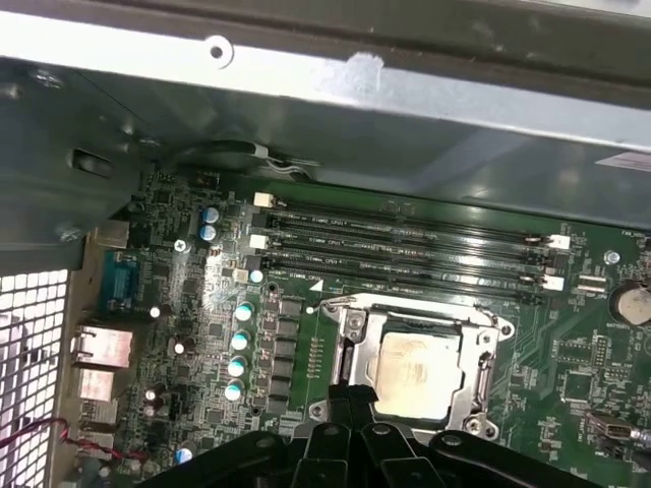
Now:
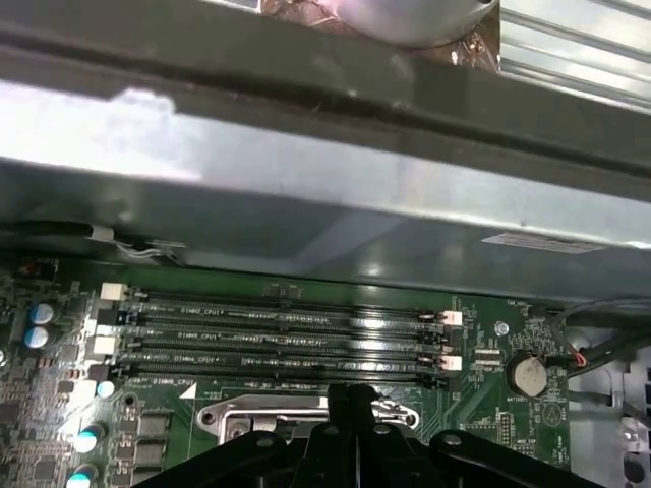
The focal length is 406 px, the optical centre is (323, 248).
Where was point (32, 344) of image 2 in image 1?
[205, 237]
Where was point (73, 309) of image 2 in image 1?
[230, 213]
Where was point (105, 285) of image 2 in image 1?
[257, 194]
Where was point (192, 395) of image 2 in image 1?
[320, 289]
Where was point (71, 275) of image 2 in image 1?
[228, 186]
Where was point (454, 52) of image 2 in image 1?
out of view
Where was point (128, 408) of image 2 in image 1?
[271, 293]
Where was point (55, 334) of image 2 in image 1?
[219, 232]
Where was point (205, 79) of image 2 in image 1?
[403, 44]
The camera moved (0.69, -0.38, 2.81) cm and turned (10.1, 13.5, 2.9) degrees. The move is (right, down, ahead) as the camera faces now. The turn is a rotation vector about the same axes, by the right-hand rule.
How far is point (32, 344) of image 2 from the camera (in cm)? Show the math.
Match in image 1: (205, 237)
Lens distortion: small
Without the rotation = (205, 237) rotated by (-10.1, -13.5, -2.9) degrees = (90, 321)
Shift in x = 90 - 32 = 58 px
Pixels from centre = 90 - 323 = -233 px
Depth = (focal length · move right - pixels from centre · move ahead) / shift = (406 · 0.69 - (-233) · 2.81) / 58 = (280.14 - (-654.73)) / 58 = 934.87 / 58 = 16.1 cm
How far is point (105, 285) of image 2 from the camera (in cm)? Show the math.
Match in image 1: (257, 194)
Lens distortion: small
Without the rotation = (257, 194) rotated by (-10.1, -13.5, -2.9) degrees = (153, 271)
Shift in x = 153 - 105 = 48 px
Pixels from centre = 153 - 323 = -170 px
Depth = (focal length · move right - pixels from centre · move ahead) / shift = (406 · 0.69 - (-170) · 2.81) / 48 = (280.14 - (-477.7)) / 48 = 757.84 / 48 = 15.8 cm
